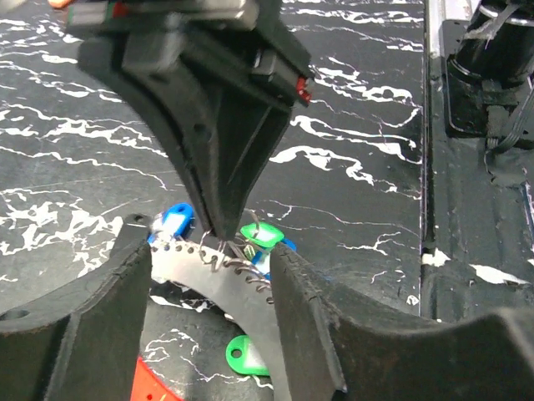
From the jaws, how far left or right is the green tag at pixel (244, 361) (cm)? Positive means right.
1.9
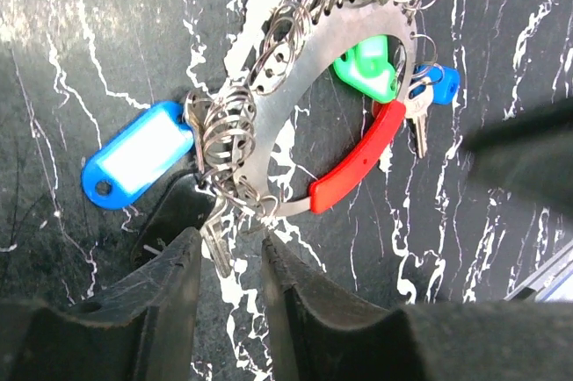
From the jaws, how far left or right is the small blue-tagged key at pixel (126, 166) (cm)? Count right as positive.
-3.7
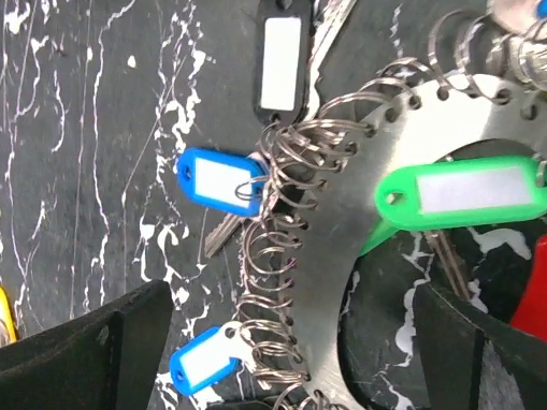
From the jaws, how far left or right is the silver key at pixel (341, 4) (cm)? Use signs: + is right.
1.7
